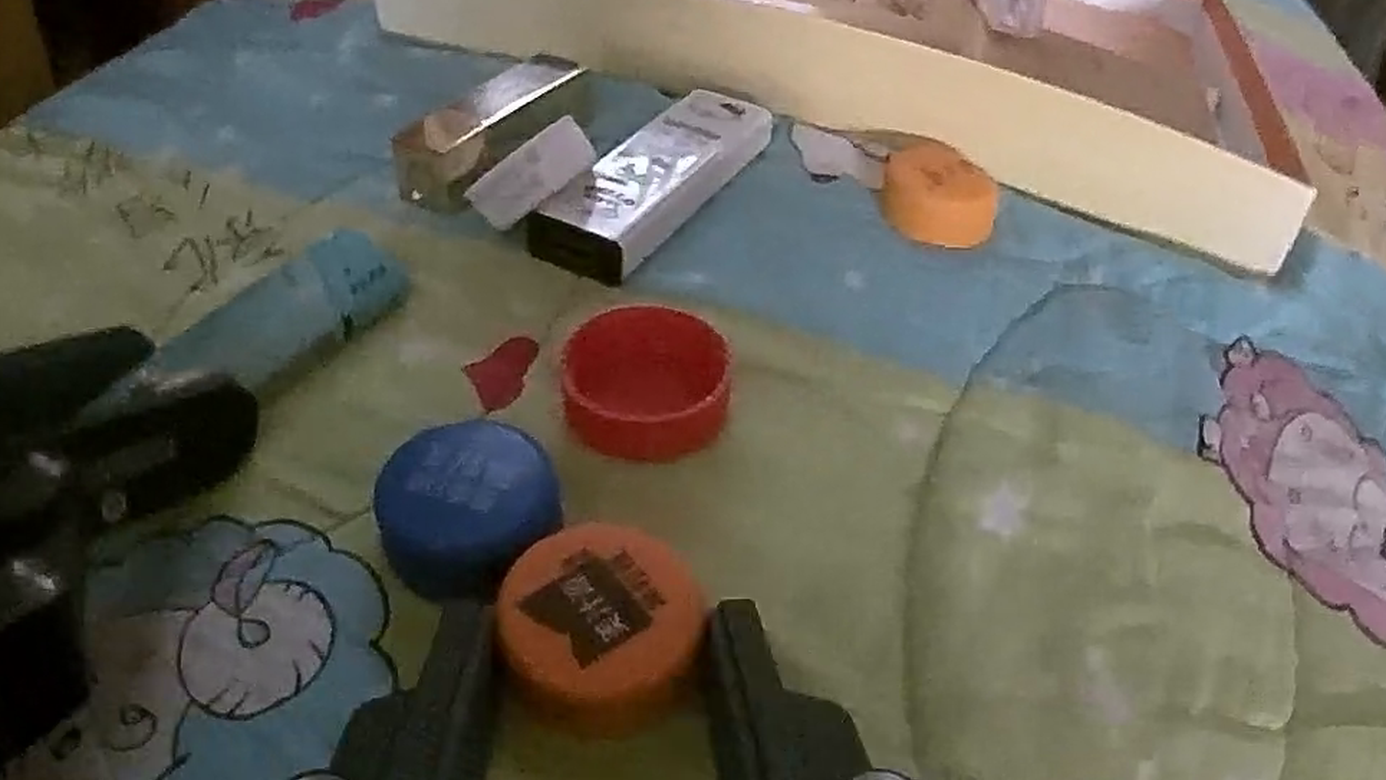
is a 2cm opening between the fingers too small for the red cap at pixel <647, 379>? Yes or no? Yes.
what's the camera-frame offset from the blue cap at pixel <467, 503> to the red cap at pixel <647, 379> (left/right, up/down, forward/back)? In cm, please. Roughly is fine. 3cm right, then 2cm up, then 3cm forward.
